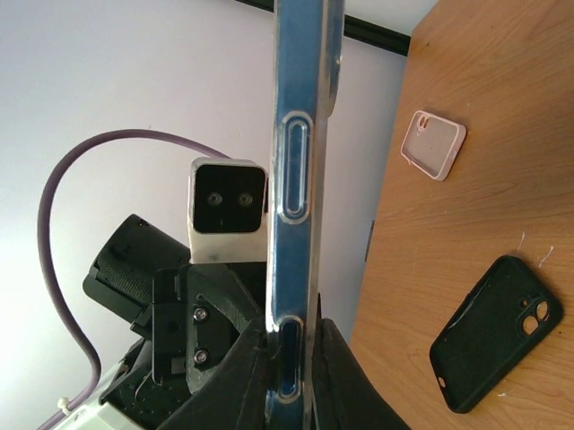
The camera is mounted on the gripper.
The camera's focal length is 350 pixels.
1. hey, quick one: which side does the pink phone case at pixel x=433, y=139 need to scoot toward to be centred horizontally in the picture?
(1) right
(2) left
(2)
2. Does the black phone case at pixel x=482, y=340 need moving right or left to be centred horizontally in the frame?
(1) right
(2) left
(2)
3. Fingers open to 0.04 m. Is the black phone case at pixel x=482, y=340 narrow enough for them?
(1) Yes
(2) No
(2)
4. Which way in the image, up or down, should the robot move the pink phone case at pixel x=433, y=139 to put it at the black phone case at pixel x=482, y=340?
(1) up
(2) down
(2)
